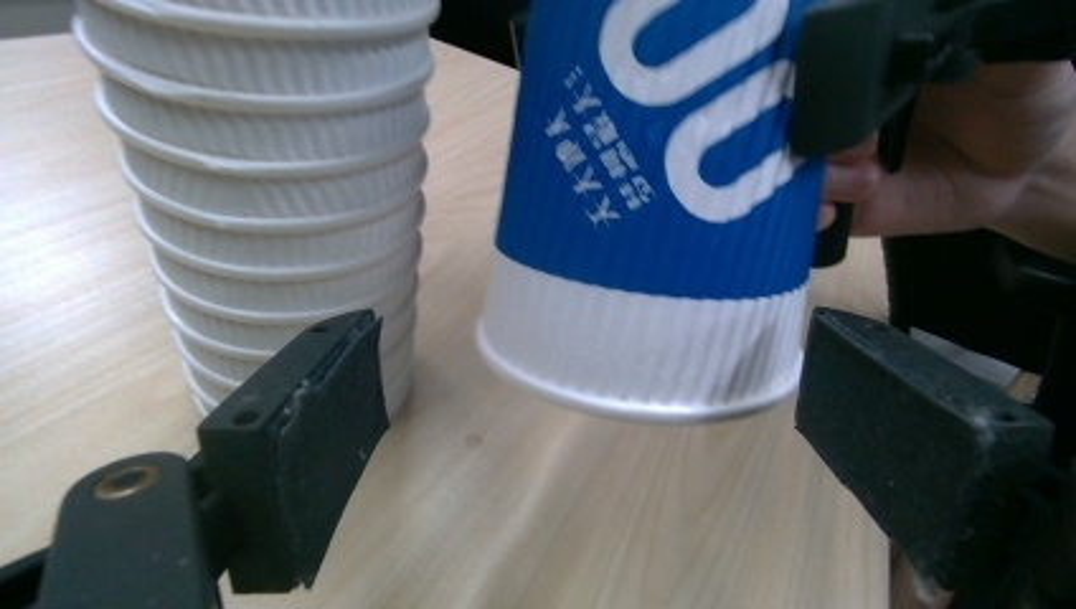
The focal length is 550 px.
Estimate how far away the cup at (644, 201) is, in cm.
10.5
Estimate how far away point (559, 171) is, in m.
0.100
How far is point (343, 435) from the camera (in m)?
0.080
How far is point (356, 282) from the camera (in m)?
0.153
